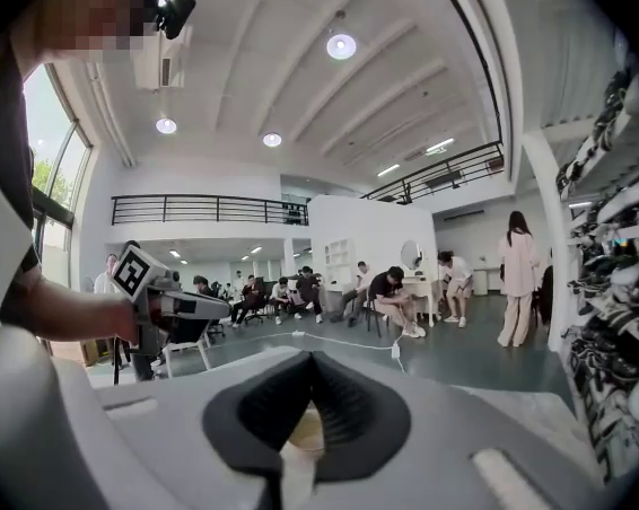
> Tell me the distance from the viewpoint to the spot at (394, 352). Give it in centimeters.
192.1 centimeters
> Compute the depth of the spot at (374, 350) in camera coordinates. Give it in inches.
85.4 inches
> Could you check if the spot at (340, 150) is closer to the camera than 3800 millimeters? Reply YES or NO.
NO
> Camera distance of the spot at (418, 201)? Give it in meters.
4.739 meters
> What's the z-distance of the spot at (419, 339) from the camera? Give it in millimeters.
2225 millimeters
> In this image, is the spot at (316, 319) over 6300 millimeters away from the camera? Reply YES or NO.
NO
